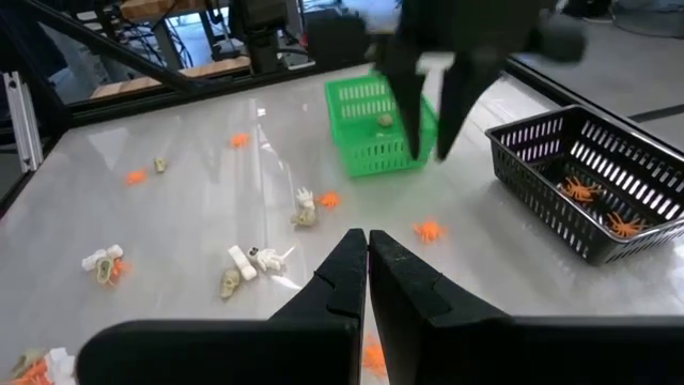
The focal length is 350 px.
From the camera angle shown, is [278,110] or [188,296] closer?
[188,296]

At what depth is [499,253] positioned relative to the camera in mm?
294

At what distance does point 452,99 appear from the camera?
25.2cm

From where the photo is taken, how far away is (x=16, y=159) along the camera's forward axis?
0.527 metres

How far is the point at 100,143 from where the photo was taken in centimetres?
53.3

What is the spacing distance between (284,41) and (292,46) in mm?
16

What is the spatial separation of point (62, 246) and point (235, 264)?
0.206 meters

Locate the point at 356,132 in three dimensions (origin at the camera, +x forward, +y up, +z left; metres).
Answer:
(0.459, 0.077, -0.023)

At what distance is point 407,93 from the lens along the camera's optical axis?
240 millimetres

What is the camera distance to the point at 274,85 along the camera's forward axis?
2.027 feet

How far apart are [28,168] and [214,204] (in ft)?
1.084

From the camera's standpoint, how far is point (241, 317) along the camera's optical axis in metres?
0.279

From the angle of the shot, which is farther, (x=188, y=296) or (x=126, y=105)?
(x=126, y=105)

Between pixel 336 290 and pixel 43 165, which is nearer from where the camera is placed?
pixel 336 290

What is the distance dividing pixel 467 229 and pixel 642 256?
134 mm

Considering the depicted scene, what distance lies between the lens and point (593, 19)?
2.751 m

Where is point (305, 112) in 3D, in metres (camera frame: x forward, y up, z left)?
(0.523, 0.117, 0.051)

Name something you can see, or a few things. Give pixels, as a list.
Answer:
- black mesh bin (599,193)
